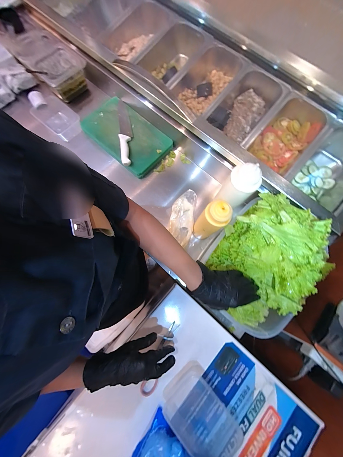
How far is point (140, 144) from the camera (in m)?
0.634
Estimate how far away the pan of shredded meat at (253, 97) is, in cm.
61.1
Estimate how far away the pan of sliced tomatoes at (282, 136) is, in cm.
57.7
